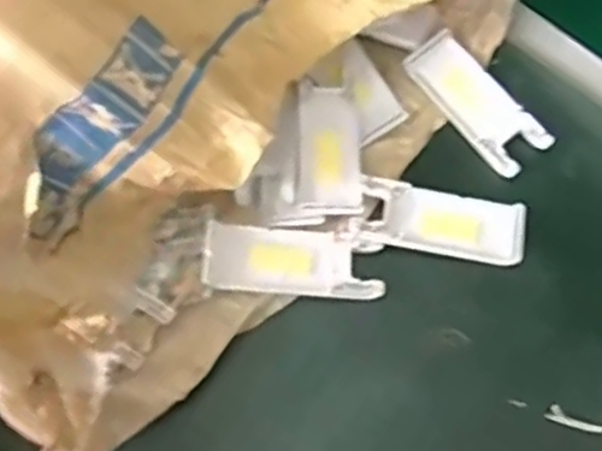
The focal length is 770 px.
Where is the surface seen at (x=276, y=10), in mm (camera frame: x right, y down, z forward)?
(-14, -129, 459)

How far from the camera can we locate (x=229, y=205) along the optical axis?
492 mm

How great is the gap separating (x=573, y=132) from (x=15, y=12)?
33.5 centimetres

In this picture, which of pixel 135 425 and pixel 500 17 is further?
pixel 500 17

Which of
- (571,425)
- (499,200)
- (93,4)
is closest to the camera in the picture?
(93,4)

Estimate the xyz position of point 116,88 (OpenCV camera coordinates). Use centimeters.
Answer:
(-9.1, -6.8, 39.1)

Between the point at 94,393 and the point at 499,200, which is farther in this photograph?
the point at 499,200

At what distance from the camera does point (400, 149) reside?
0.498m

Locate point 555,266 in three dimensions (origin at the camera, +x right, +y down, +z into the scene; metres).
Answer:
(0.155, 0.025, 0.462)

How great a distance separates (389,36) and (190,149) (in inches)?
7.21

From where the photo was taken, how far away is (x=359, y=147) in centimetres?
49.0

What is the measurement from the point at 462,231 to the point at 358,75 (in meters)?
0.125

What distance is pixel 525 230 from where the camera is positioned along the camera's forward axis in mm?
469

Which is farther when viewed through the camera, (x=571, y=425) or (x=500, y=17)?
(x=500, y=17)

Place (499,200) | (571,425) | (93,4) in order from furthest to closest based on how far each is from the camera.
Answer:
(499,200), (571,425), (93,4)

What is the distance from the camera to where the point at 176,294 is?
1.489 feet

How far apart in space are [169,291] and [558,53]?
0.980 ft

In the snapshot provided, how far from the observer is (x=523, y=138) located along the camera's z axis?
48.9 centimetres

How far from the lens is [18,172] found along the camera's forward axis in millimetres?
403

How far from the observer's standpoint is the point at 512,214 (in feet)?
1.542

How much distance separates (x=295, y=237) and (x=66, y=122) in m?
0.145

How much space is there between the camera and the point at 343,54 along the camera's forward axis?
0.506m

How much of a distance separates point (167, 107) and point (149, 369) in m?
0.145
